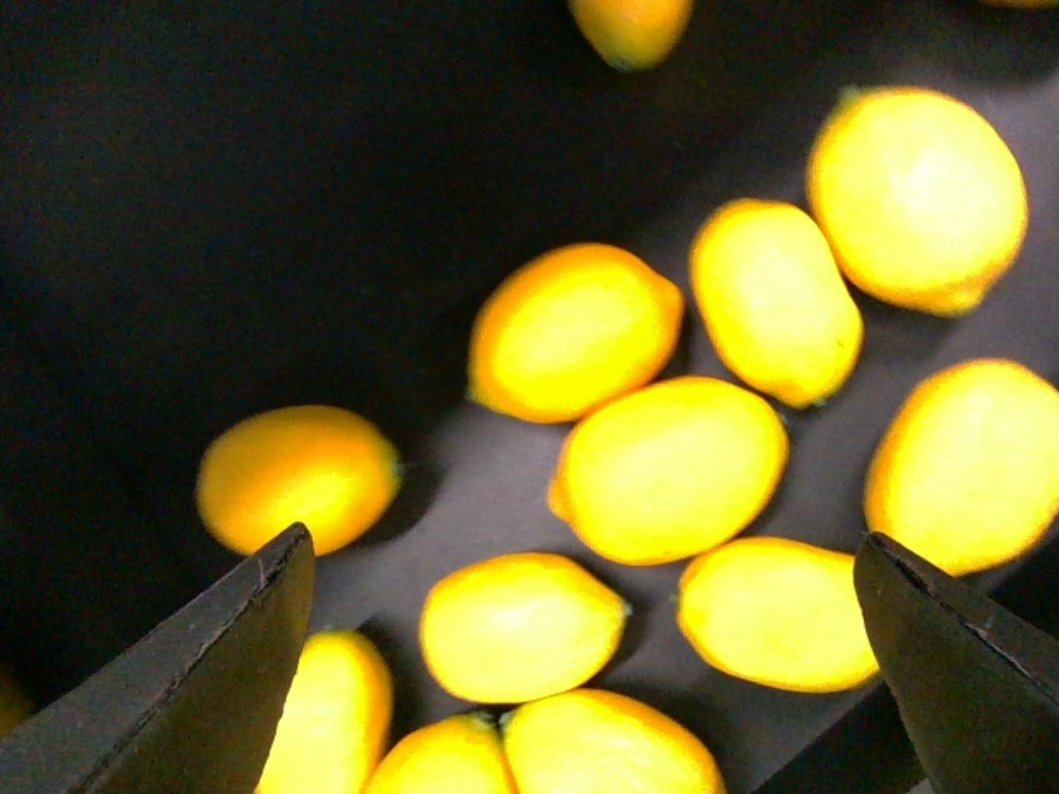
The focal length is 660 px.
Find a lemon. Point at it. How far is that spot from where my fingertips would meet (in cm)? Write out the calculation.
Where the fingertips would meet: pixel (581, 553), depth ≈ 10.0 cm
Lemon: pixel (579, 326), depth ≈ 23.2 cm
Forward = object depth - fingertip depth = 23.2 - 10.0 = 13.2 cm
Right of the fingertips ≈ 1.0 cm
Down from the fingertips ≈ -5.0 cm
Total distance = √(forward² + right² + down²) = √(13.2² + 1.0² + (-5.0)²) = 14.2 cm
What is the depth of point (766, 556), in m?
0.22
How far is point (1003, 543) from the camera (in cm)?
20.3
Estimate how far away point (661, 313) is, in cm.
24.0
